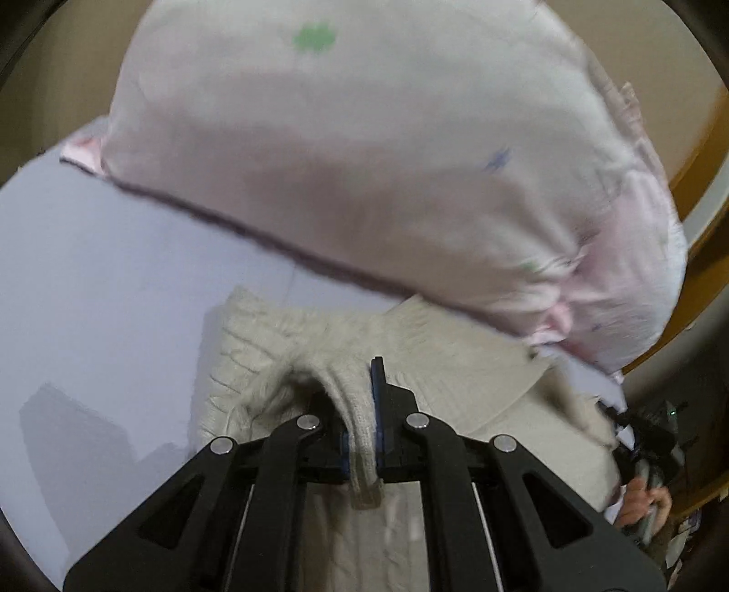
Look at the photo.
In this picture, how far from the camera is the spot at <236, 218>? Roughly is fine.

7 inches

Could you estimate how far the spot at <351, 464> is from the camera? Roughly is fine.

3 inches

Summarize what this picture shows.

A black gripper pinches a fold of cream textured fabric on a pale sheet, with a pinkish-white pillow behind it and a hand holding a dark device at the right.

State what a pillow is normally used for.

A pillow is normally used to support the head while resting or sleeping.

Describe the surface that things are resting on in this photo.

Things are resting on a flat surface covered with a plain, pale lavender sheet.

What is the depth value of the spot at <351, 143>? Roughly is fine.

6 inches

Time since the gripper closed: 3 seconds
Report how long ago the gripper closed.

The gripper closed 3 seconds ago.

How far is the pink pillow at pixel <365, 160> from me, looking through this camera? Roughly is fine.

6 inches

